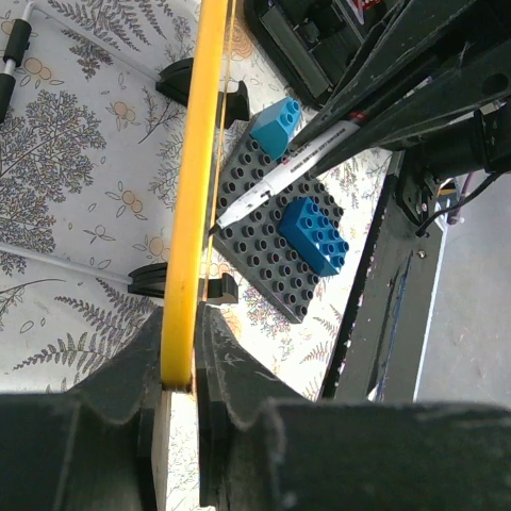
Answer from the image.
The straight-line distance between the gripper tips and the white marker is 3.7 inches.
